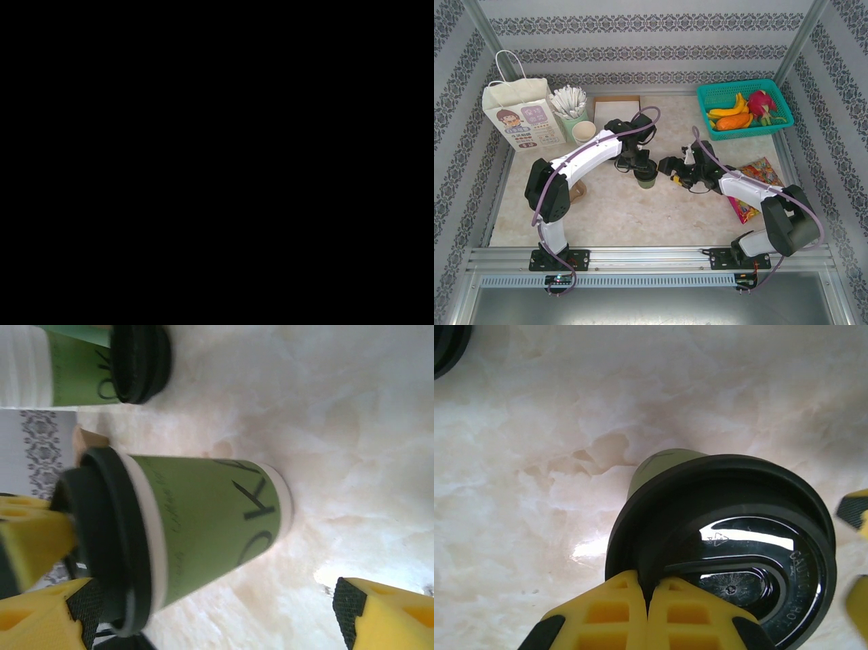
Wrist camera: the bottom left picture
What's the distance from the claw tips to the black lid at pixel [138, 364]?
218mm
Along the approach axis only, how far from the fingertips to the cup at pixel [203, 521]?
31mm
